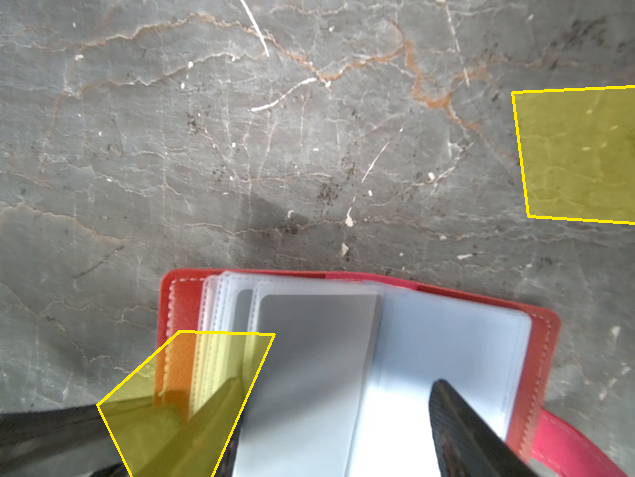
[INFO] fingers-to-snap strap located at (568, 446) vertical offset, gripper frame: 0.037 metres down
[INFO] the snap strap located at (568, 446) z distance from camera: 0.114 metres
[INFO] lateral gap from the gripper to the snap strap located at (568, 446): 0.098 metres to the right
